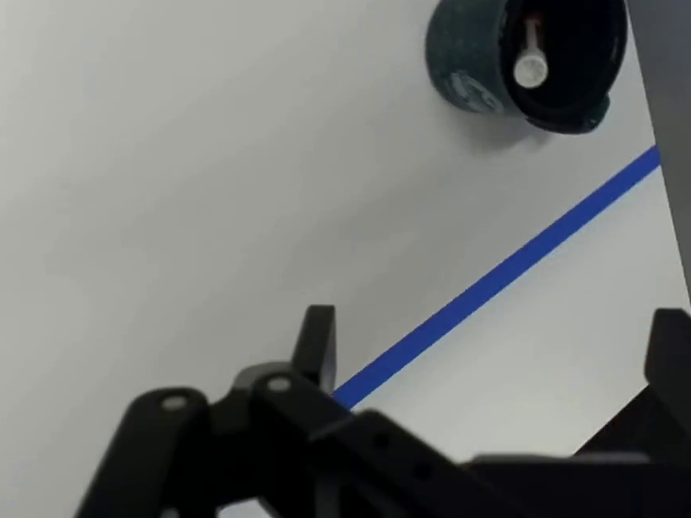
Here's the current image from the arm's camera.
How much farther from the camera is the point at (686, 329) than the point at (482, 469)? (in inches) Answer in JSON.
Answer: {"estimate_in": 1.6}
Using depth, how far is the point at (530, 211) from the point at (482, 469)? (in inches) Answer in JSON.
Answer: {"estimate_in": 16.7}
Find the real distance, not the image one, between the point at (648, 24) and the point at (525, 44). (in inches) Answer in JSON.
Answer: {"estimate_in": 39.3}
How far from the point at (25, 320) is the point at (206, 359)? (in inches) Answer in JSON.
Answer: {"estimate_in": 4.4}
What's the z-distance of the point at (525, 44) from the camera? (in inches) Answer in JSON.
Answer: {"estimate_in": 13.6}
hey which is further back, the point at (648, 24) or the point at (206, 359)
Answer in JSON.
Answer: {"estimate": "point at (648, 24)"}
Depth estimate for the point at (530, 211), please. (in inches) Answer in JSON.
Answer: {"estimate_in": 19.3}
Quick one: depth of the point at (25, 320)? (in inches) Answer in JSON.
Answer: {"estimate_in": 13.9}
